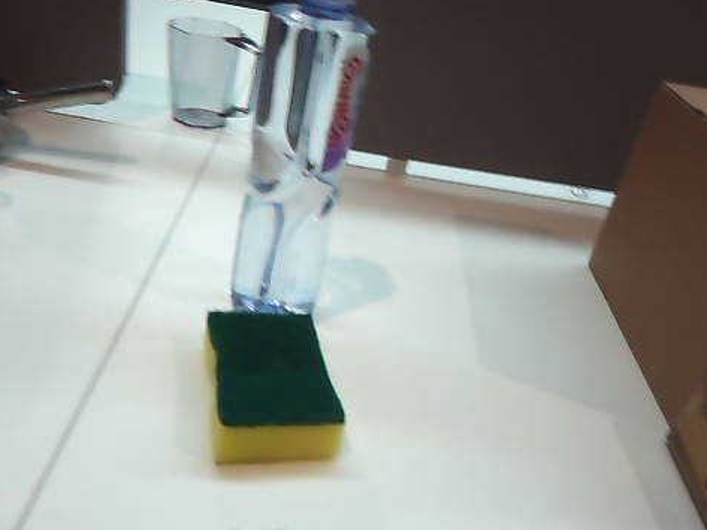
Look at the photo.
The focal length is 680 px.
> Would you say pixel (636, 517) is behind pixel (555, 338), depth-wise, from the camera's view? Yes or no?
No
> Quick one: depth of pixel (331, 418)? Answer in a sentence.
Pixel (331, 418) sits about 36.2 cm away.
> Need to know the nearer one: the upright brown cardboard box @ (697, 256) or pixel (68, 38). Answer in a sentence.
The upright brown cardboard box @ (697, 256) is nearer.
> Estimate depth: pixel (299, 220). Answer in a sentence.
The depth is 43.4 cm.
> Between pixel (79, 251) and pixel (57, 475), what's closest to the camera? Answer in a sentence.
Pixel (57, 475) is closer.
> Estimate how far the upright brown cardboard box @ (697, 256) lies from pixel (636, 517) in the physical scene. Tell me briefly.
18.2 cm or so.
